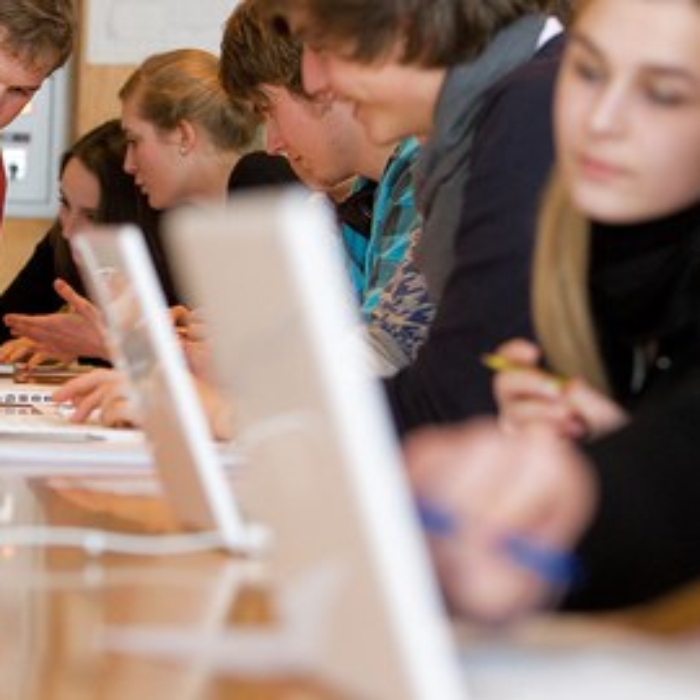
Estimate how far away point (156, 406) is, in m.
2.478
